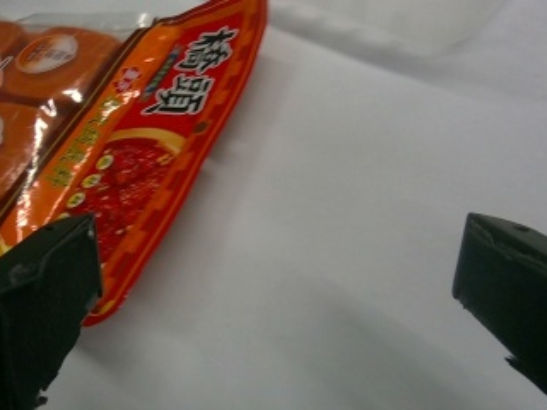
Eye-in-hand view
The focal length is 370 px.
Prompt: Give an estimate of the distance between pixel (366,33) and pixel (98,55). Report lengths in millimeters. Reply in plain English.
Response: My estimate is 156 millimetres.

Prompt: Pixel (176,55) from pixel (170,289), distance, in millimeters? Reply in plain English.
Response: Straight line: 134 millimetres.

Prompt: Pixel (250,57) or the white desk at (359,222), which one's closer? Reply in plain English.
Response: The white desk at (359,222) sits closer.

